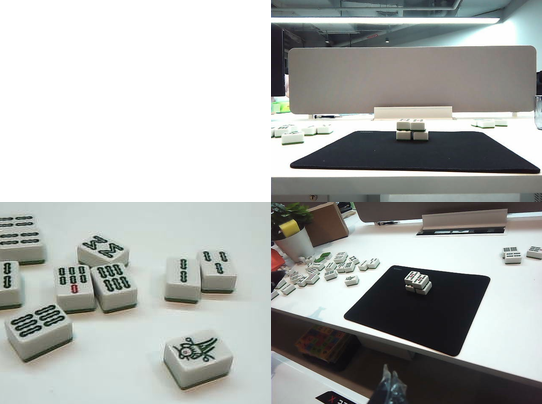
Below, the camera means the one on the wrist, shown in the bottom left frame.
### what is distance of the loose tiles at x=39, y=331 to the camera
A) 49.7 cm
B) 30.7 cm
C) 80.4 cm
B)

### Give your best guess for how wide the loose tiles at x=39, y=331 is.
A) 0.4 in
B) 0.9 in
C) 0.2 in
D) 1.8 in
D)

